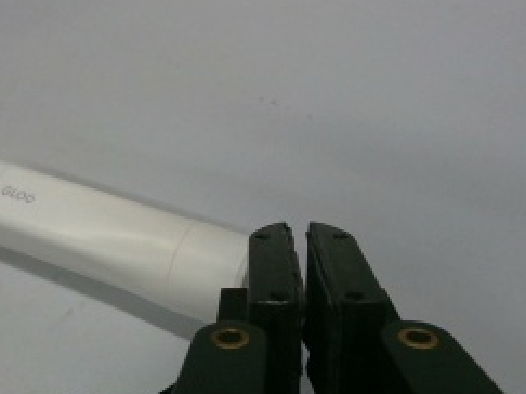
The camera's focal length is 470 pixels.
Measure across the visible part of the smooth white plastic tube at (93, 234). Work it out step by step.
Actual size ≈ 2.3 cm
Edges: (81, 272), (108, 192)
Size in pixels = √((108 - 81)² + (272 - 192)²) = 84 px
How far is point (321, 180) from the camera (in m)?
0.151
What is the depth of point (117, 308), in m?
0.130
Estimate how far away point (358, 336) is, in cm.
7.4
